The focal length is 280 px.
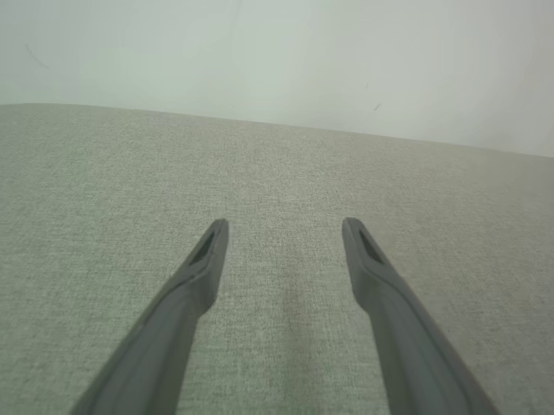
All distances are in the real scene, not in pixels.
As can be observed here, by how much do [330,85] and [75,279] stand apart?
493 mm

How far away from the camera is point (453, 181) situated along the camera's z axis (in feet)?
0.953

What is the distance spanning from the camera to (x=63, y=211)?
18.2 centimetres

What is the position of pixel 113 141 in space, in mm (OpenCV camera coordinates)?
(-152, -62, 263)

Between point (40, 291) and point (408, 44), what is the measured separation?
23.07 inches

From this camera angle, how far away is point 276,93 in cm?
51.0

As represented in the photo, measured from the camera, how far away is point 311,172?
0.847 feet

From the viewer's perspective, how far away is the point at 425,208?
0.777 feet

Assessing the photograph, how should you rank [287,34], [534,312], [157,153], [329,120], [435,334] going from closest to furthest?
[435,334] < [534,312] < [157,153] < [287,34] < [329,120]

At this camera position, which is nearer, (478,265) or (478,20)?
(478,265)

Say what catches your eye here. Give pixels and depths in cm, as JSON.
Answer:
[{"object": "pale wall", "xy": [281, 57], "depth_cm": 47.6}]

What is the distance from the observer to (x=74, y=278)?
0.479 feet

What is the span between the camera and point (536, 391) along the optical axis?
130 millimetres

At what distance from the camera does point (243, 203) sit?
0.208 m

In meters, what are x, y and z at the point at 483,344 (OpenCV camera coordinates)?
(0.116, 0.077, 0.146)

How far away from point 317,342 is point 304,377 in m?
0.018

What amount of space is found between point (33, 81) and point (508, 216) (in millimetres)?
685

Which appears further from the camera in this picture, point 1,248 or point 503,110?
point 503,110
